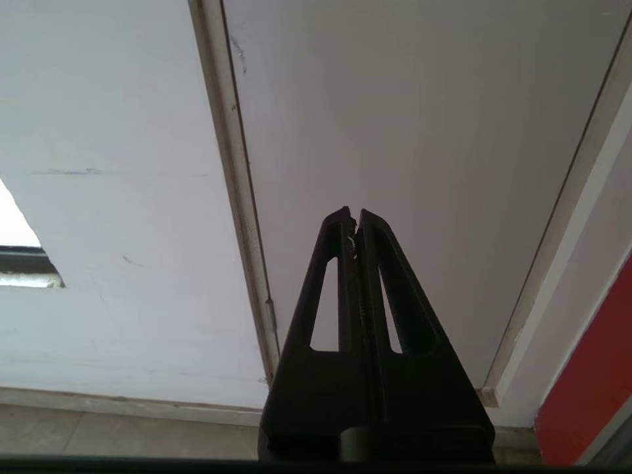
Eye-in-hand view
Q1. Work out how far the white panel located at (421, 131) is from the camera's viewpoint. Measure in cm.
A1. 63.2 cm

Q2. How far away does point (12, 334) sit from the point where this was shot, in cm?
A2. 106.4 cm

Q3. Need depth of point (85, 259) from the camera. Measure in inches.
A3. 33.5 in

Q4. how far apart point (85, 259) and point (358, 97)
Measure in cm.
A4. 61.8 cm

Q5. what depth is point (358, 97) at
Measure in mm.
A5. 609 mm

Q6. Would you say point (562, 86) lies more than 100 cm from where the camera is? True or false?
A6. false

